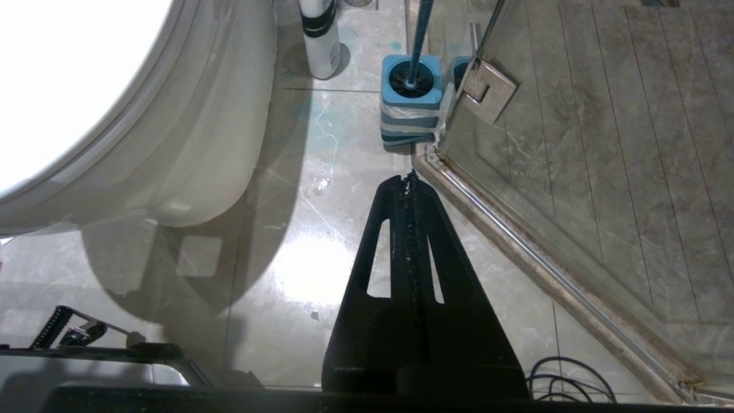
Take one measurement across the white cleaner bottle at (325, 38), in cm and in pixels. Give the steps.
Actual span ≈ 6.9 cm
Endpoints: (304, 40), (338, 37)
Span in pixels = √((338 - 304)² + (40 - 37)²) = 34 px
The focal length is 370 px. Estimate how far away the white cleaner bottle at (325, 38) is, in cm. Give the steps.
Depth = focal length · actual span / span in pixels = 370 · 6.9 / 34 = 75.1 cm
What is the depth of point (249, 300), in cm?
65.0
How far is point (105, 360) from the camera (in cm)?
39.7
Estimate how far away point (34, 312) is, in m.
0.65
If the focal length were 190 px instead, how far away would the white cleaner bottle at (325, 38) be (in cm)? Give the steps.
Depth = focal length · actual span / span in pixels = 190 · 6.9 / 34 = 38.6 cm
